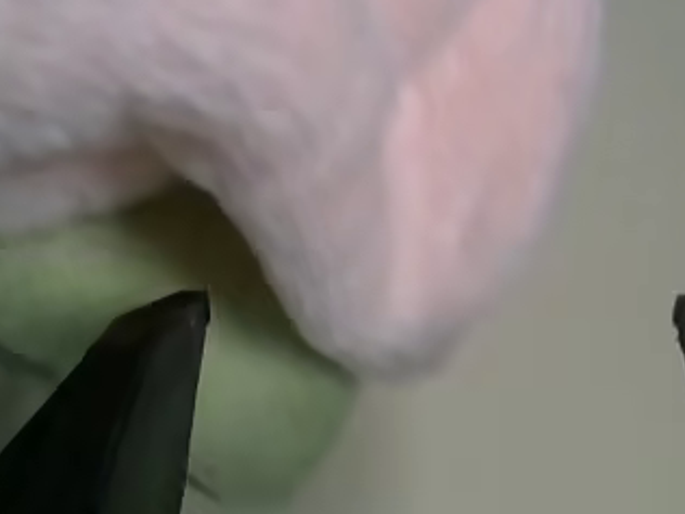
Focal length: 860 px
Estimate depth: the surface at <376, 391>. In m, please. ~0.211 m
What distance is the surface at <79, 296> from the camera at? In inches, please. ~6.0 in
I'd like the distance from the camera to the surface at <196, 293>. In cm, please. ~12.4 cm
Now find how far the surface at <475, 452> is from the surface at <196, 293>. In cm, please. ~12.2 cm
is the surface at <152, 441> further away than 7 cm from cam yes
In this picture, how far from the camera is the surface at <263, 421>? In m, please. ~0.168 m
